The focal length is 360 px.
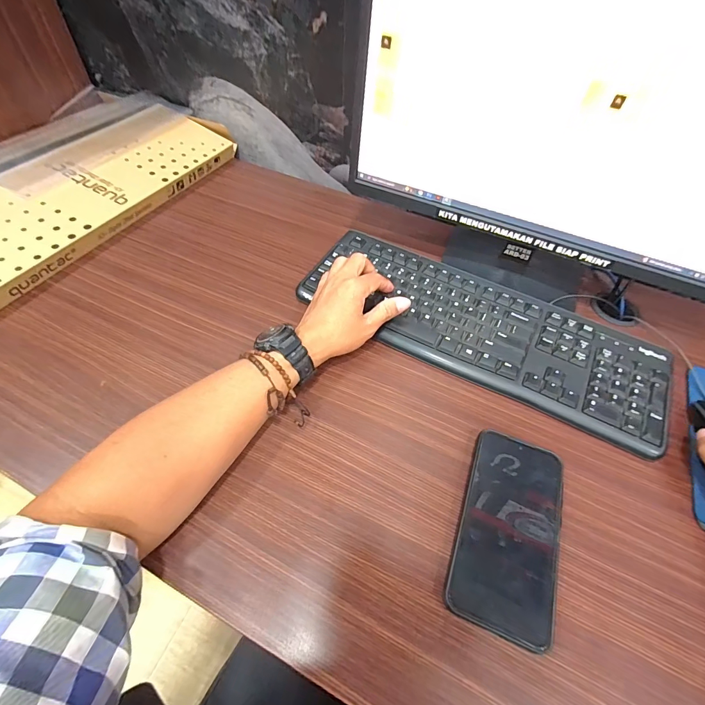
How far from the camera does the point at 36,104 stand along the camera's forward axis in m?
0.70

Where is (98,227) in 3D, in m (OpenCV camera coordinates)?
(-0.367, -0.181, 0.518)

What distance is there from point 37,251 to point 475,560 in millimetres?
622

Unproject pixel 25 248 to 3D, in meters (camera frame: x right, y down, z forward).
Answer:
(-0.427, -0.135, 0.469)

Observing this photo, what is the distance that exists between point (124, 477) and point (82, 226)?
0.43m

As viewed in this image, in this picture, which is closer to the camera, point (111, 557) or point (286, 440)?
point (111, 557)

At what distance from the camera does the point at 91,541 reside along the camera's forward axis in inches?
8.87

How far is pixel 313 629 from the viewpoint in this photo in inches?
10.48

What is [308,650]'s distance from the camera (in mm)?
258

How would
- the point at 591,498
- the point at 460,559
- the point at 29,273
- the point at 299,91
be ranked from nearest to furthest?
the point at 460,559 < the point at 591,498 < the point at 29,273 < the point at 299,91

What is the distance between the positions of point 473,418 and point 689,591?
0.703 ft

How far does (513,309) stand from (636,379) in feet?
0.49

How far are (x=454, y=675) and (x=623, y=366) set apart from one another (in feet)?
1.15

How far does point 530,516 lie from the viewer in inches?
12.22

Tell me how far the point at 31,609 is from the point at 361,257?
1.263 ft

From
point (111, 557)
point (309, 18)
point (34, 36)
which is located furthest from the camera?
point (34, 36)

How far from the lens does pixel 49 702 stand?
0.568 feet

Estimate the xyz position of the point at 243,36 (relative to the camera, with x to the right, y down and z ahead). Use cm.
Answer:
(-17.2, -50.2, 56.9)

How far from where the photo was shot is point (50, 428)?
35.2cm

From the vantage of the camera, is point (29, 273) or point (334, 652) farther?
point (29, 273)

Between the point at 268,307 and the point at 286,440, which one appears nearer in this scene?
the point at 286,440

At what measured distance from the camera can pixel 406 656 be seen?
26.1cm

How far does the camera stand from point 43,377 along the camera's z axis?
15.33 inches
